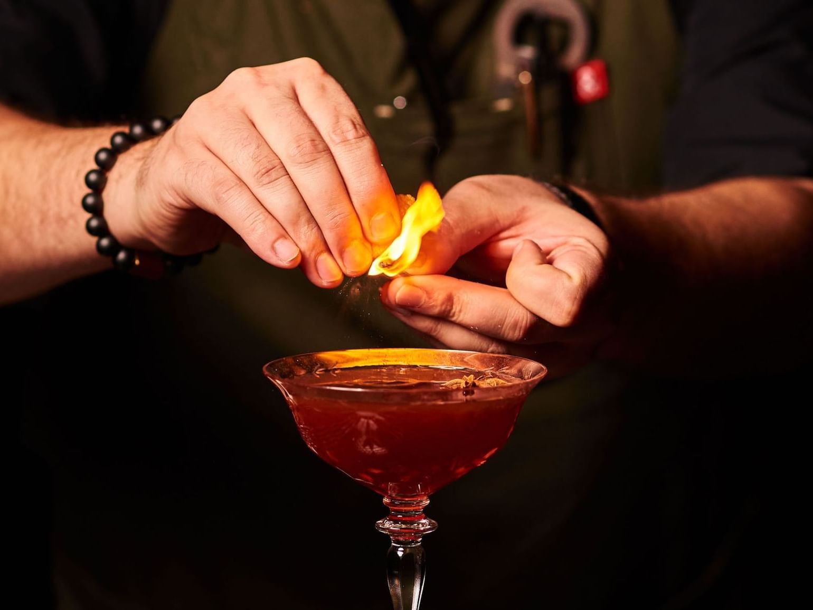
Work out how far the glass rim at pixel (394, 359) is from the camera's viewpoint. Roughly 43.5 centimetres.
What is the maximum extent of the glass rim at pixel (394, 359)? Probably 9.4 centimetres.
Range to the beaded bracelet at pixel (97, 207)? Roughly 49.5 centimetres from the viewpoint.
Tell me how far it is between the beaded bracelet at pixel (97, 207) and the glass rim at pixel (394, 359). roughly 14.1 centimetres
